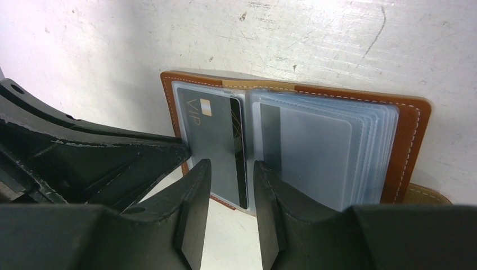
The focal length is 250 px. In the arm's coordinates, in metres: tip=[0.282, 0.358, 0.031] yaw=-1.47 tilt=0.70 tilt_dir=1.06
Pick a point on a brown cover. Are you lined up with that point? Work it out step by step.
Brown cover: at (414, 106)
Going straight down, the gripper lands at: (242, 155)
Error right in the picture: about 0.080 m
Error up in the picture: about 0.049 m
Picture right, in the arm's axes = (cos(yaw), sin(yaw)) = (cos(-1.47), sin(-1.47)) = (0.101, -0.995)
Picture up, in the arm's axes = (-sin(yaw), cos(yaw)) = (0.995, 0.101)
Move = error right * picture right + error up * picture up = 0.080 * (0.101, -0.995) + 0.049 * (0.995, 0.101) = (0.057, -0.075) m
Goal = tip + move = (0.282, 0.358) + (0.057, -0.075) = (0.339, 0.283) m
Length of the move = sqrt(0.057^2 + (-0.075)^2) = 0.094 m
Lined up (within 0.02 m)? 0.094 >= 0.02, so no
